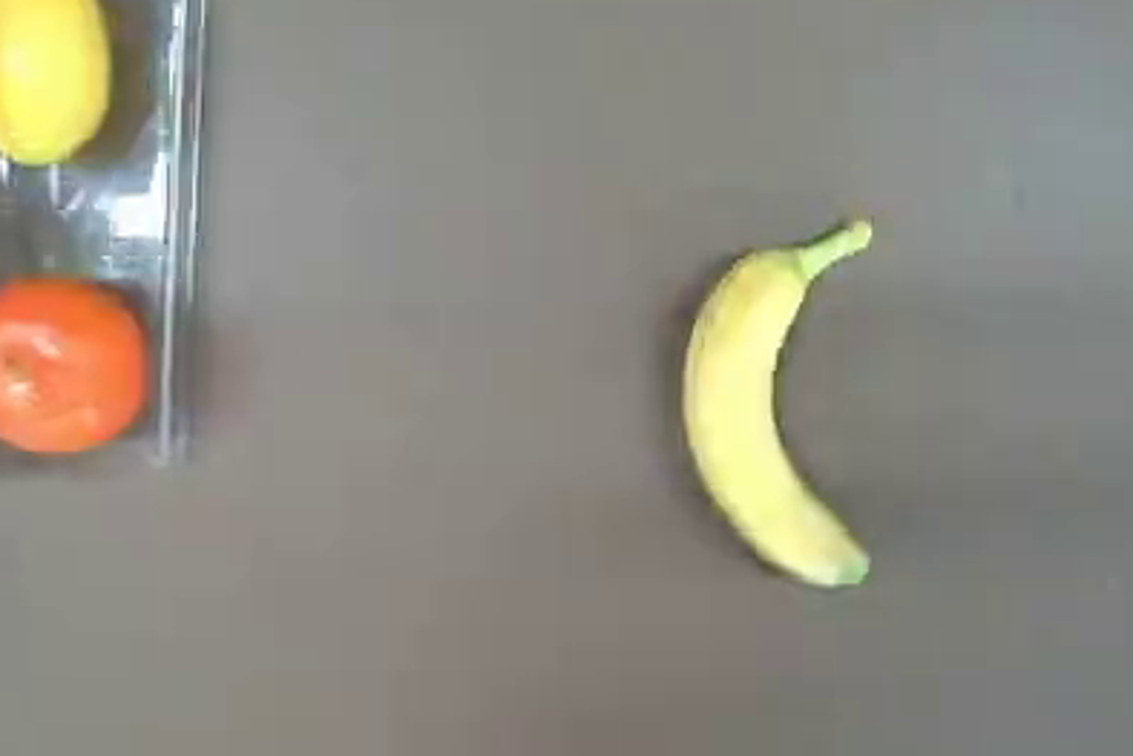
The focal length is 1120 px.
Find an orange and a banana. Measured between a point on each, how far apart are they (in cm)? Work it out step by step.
Orange: pixel (50, 357), depth ≈ 44.6 cm
Banana: pixel (797, 536), depth ≈ 53.4 cm
Offset across the image ≈ 32.9 cm
Depth offset = 53.4 − 44.6 = 8.8 cm
Total distance = √(offset across the image² + depth offset²) = √(32.9² + 8.8²) = 34.1 cm
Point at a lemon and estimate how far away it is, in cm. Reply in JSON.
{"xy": [30, 18], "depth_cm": 41.6}
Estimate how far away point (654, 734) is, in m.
0.582
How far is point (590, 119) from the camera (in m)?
0.514
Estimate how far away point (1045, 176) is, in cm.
52.3
